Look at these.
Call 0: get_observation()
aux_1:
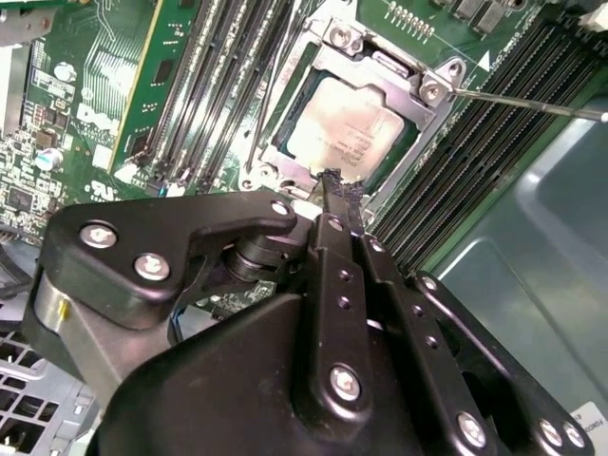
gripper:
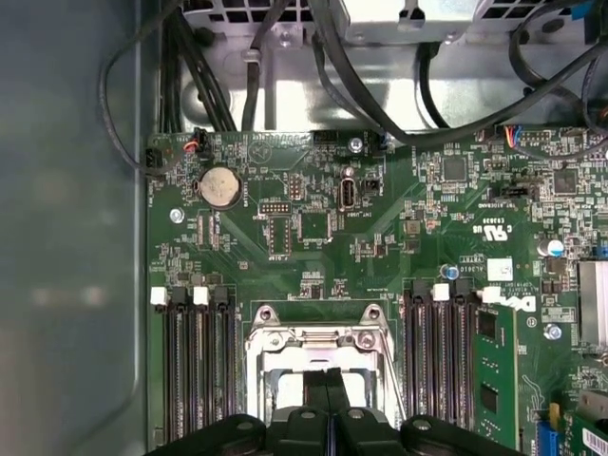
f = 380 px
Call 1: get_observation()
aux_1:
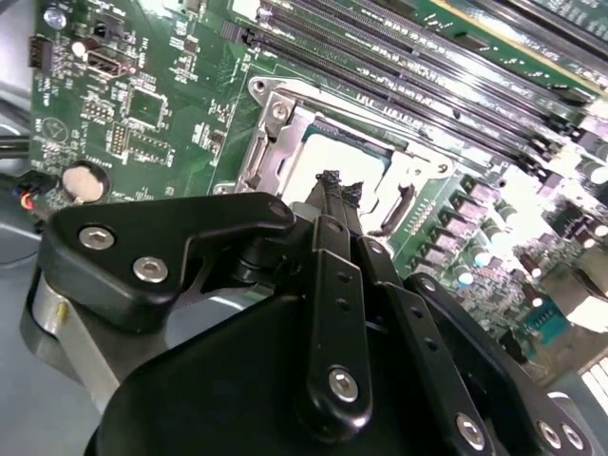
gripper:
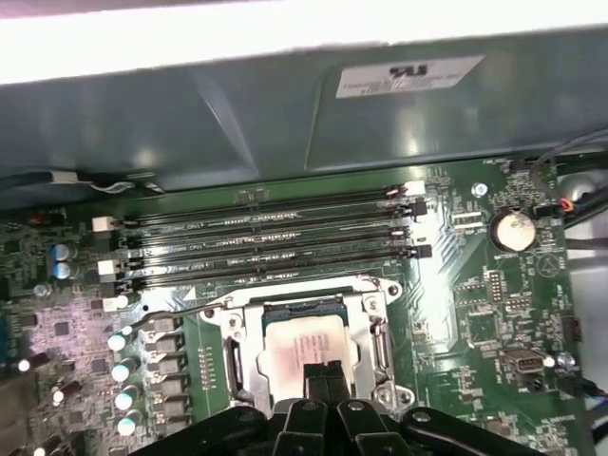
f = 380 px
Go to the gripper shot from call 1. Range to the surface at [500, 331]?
0.197 m

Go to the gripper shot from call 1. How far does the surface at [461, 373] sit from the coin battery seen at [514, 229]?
0.080 m

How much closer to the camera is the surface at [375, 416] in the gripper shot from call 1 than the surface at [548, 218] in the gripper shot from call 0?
0.091 m

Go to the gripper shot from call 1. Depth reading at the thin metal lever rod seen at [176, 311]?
0.190 m

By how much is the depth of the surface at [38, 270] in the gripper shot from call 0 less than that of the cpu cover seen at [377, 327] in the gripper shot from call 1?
0.066 m

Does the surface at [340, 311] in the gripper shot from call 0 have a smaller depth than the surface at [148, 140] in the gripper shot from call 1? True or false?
False

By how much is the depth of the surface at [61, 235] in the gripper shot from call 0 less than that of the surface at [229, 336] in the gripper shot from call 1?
0.054 m

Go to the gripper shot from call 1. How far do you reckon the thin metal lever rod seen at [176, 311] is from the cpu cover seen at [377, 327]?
0.102 m

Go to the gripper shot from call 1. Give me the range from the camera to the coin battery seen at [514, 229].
0.192 m

